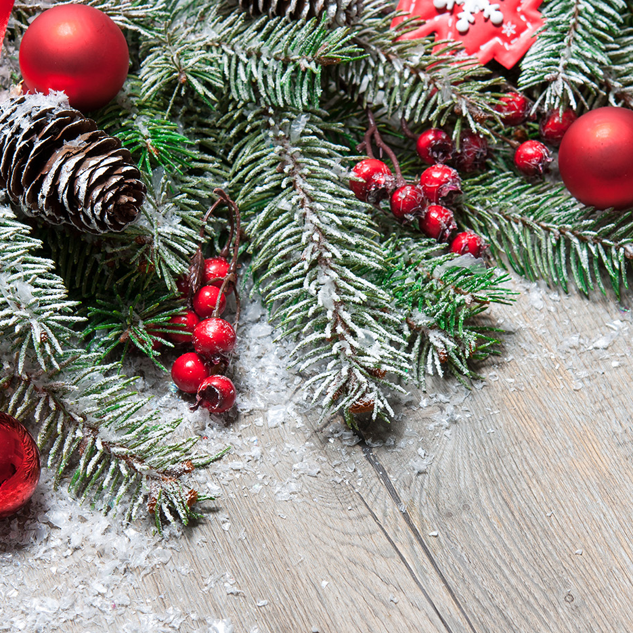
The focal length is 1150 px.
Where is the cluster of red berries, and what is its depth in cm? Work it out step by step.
Location: (449, 171)
Endpoints: (365, 201), (571, 120)
Span in pixels = sqrt((571 - 365)^2 + (201 - 120)^2) = 221 px
Actual span ≈ 12.8 cm
Depth = focal length * actual span / span in pixels = 1150 * 12.8 / 221 = 66.6 cm
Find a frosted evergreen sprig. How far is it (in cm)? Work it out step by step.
Location: (317, 263)
Endpoints: (266, 114), (377, 412)
Span in pixels = sqrt((377 - 266)^2 + (412 - 114)^2) = 318 px
Actual span ≈ 17.2 cm
Depth = focal length * actual span / span in pixels = 1150 * 17.2 / 318 = 62.2 cm
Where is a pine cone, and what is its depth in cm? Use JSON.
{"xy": [59, 166], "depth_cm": 57.1}
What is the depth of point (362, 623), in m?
0.570
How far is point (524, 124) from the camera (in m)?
0.711
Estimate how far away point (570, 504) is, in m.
0.600
